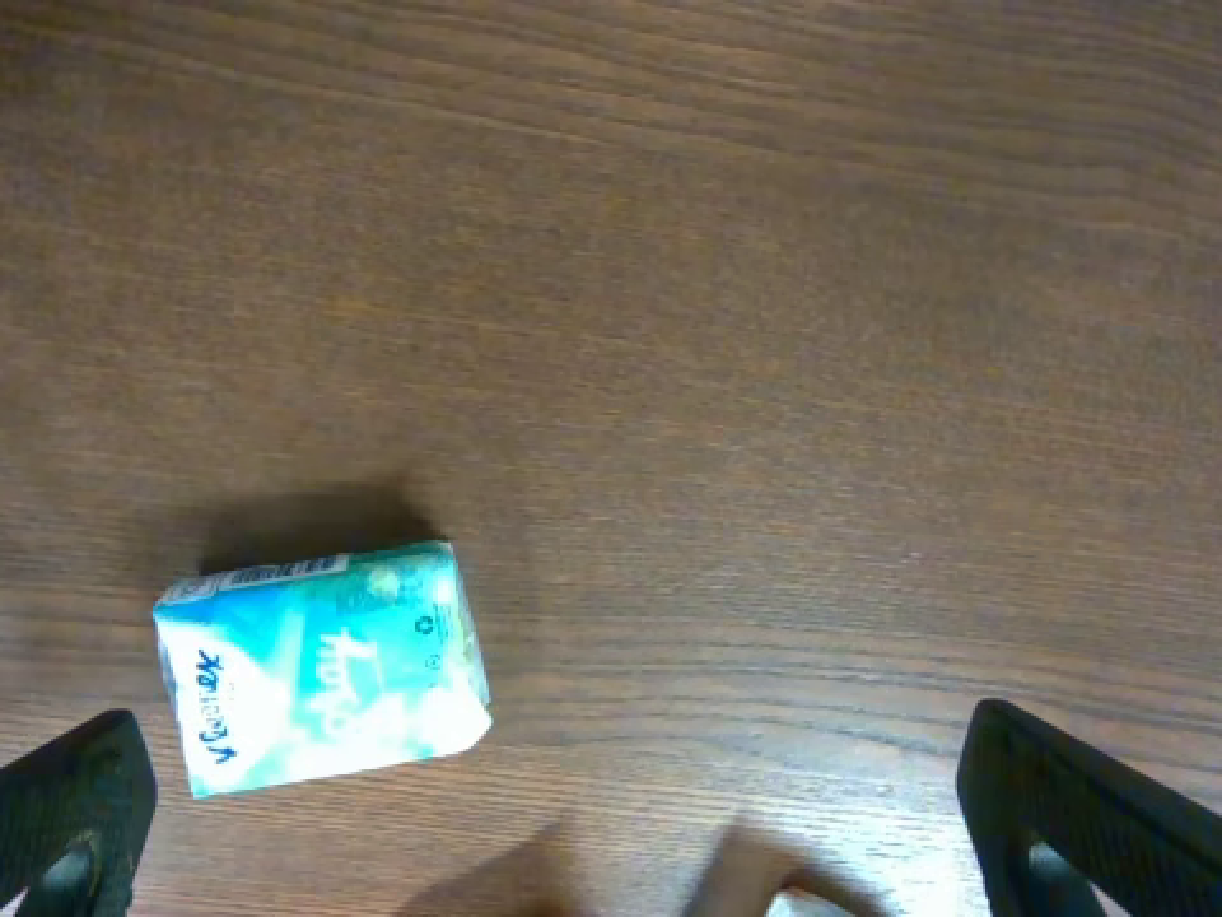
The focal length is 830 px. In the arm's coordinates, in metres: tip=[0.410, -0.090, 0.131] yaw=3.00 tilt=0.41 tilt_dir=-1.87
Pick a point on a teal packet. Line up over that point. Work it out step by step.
Teal packet: pixel (319, 650)
Going straight down, the gripper lands at: (526, 554)
Error right in the image ≈ -0.051 m
Error up in the image ≈ -0.018 m
Image right, in the arm's axes = (cos(yaw), sin(yaw)) = (cos(3.00), sin(3.00)) = (-0.990, 0.141)
Image up, in the arm's axes = (-sin(yaw), cos(yaw)) = (-0.141, -0.990)
Move = error right × image right + error up × image up = -0.051 × (-0.990, 0.141) + (-0.018) × (-0.141, -0.990) = (0.053, 0.011) m
Target = tip + move = (0.410, -0.090) + (0.053, 0.011) = (0.463, -0.079) m
Length of the move = √(0.053² + 0.011²) = 0.054 m
Lined up to begin with (within 0.02 m)? 0.054 ≥ 0.02, so no
